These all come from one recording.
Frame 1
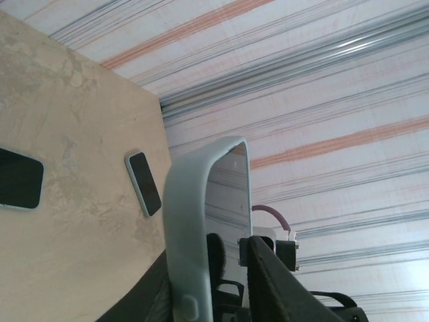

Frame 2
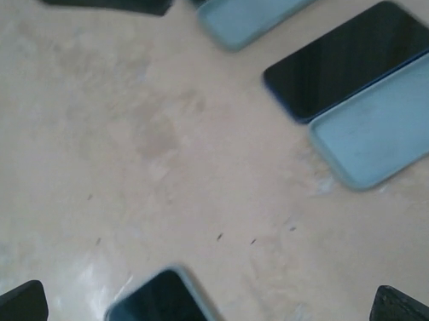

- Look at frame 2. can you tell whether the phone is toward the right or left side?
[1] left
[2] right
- [2]
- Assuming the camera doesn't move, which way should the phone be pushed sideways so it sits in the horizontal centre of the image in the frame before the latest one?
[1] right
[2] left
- [1]
